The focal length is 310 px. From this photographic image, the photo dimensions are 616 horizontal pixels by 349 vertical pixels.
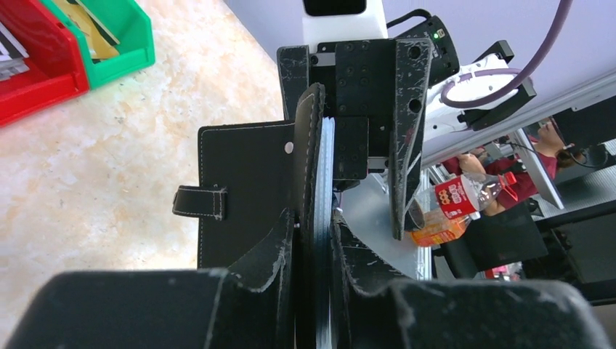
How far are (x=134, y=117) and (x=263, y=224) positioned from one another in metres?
0.37

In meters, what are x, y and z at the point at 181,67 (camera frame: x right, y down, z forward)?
(-0.237, -0.191, 0.560)

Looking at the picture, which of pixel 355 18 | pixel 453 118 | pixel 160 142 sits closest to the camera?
pixel 355 18

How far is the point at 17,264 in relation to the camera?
0.992ft

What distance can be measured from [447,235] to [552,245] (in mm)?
4279

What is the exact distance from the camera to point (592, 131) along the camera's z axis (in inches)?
33.44

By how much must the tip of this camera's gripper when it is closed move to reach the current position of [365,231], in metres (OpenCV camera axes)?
(0.133, 0.127, 0.655)

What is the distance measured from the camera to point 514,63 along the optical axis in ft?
2.38

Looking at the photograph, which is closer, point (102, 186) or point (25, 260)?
point (25, 260)

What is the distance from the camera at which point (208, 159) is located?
211 millimetres

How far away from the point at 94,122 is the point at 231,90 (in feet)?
0.92

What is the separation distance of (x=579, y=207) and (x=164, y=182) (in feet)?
16.80

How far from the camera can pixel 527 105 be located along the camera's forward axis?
0.77 metres

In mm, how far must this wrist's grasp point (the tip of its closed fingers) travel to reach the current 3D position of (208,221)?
82

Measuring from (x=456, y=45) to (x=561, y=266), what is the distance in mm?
4571

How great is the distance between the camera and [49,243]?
0.33m

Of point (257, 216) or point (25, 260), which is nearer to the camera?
point (257, 216)

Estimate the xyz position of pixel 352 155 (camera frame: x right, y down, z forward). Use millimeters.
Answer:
(29, -14, 231)

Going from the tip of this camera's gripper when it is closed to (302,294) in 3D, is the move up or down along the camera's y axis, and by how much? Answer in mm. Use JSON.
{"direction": "down", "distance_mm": 23}

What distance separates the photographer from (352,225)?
2.539 ft

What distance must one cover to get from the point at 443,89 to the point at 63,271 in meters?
0.47

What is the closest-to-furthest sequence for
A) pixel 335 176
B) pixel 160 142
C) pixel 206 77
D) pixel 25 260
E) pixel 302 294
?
pixel 302 294 < pixel 335 176 < pixel 25 260 < pixel 160 142 < pixel 206 77

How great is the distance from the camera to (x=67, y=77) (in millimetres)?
363

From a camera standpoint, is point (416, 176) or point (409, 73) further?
point (416, 176)

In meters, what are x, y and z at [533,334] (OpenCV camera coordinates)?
(0.022, 0.016, 0.031)

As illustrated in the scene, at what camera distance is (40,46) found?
1.185 ft

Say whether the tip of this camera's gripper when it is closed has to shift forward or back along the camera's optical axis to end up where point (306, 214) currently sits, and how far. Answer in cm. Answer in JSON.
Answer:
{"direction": "back", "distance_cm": 3.0}
